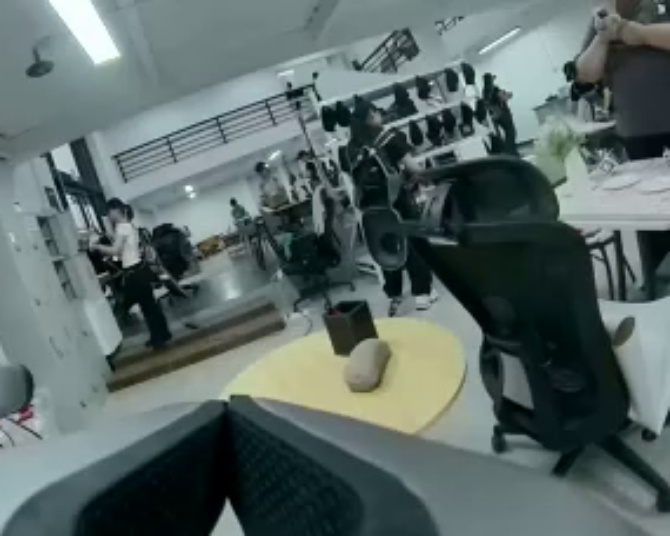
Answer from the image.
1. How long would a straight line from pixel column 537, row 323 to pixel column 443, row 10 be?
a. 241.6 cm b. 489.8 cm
b
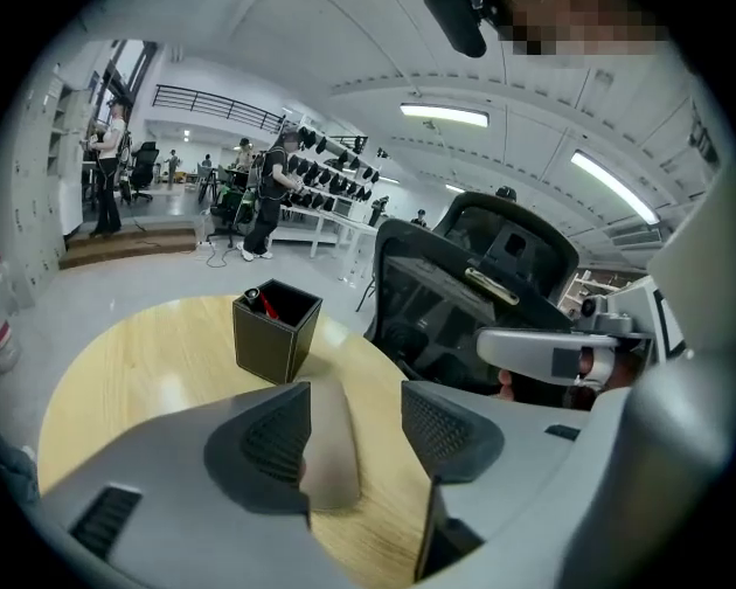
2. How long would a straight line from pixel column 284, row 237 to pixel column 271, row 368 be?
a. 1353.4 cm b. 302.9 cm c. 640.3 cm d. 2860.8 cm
b
